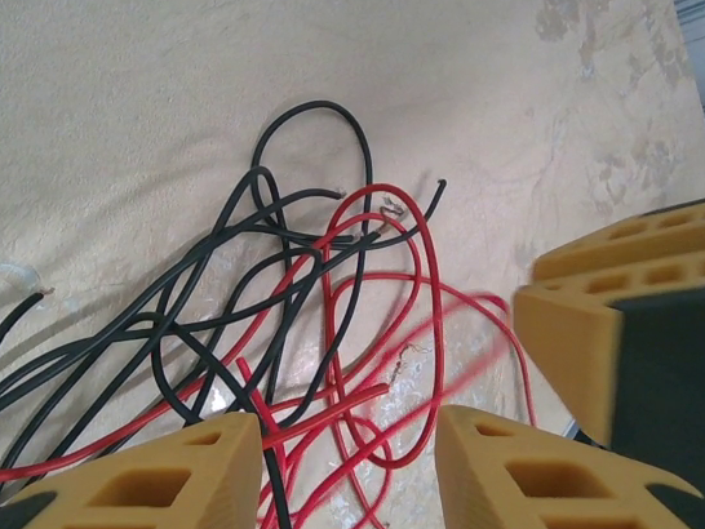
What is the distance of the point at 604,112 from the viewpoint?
0.383m

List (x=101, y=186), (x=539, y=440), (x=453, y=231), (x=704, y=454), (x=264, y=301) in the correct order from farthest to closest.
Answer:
1. (x=453, y=231)
2. (x=264, y=301)
3. (x=101, y=186)
4. (x=704, y=454)
5. (x=539, y=440)

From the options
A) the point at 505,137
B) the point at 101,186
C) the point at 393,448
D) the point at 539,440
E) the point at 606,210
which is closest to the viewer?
the point at 539,440

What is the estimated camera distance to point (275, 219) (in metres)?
0.220

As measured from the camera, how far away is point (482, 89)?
30.1 cm

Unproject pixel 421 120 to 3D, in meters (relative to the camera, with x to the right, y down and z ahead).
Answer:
(0.037, -0.078, 0.272)

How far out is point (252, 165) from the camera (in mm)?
212

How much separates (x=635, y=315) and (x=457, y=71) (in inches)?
8.77

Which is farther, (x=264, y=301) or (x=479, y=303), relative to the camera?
(x=479, y=303)

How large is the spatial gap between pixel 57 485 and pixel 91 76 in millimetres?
158

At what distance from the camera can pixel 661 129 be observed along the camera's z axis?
43.7 centimetres

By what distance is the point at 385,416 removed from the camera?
256 millimetres

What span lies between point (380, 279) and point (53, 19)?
173 mm

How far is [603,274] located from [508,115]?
8.38 inches

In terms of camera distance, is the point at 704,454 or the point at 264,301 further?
the point at 264,301

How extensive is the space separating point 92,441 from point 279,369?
0.077 m

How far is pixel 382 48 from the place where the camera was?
25.6 centimetres

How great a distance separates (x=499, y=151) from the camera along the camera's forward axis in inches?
12.16

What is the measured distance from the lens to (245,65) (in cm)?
21.2

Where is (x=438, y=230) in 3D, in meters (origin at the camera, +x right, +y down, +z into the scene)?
(0.047, -0.019, 0.278)

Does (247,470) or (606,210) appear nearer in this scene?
(247,470)

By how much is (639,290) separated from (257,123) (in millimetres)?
162

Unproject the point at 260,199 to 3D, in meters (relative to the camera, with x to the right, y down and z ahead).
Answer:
(-0.039, -0.028, 0.213)
